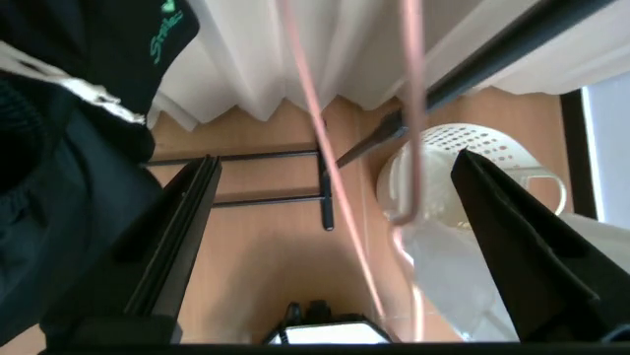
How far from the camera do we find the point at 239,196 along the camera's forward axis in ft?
3.87

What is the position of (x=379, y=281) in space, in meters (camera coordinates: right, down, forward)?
(0.260, 0.378, 1.189)

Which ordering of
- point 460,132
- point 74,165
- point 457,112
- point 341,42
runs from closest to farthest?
point 74,165 → point 341,42 → point 460,132 → point 457,112

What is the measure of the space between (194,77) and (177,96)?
0.07 m

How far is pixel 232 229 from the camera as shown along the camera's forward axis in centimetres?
116.8

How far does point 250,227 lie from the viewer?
1173 mm

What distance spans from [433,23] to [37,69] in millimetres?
694

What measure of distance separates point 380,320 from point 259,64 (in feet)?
3.17

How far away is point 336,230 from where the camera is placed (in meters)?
1.19

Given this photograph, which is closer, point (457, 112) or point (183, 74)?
point (183, 74)

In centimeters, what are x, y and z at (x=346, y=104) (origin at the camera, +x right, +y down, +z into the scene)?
(14.5, -28.7, 123.3)

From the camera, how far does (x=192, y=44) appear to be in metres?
0.68

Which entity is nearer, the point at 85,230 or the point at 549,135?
the point at 85,230

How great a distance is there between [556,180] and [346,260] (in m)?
0.69

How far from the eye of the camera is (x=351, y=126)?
122.8 cm

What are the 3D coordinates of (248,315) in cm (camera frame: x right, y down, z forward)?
(-21.5, 48.4, 114.8)

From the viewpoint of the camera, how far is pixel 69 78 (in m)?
0.26

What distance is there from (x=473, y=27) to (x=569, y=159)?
35.21 inches

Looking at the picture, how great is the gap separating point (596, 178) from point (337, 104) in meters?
0.99

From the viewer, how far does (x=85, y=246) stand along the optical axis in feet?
1.38

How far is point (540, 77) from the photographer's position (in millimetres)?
1085

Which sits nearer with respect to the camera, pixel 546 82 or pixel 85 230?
pixel 85 230

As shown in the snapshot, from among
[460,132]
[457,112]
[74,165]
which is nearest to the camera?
[74,165]
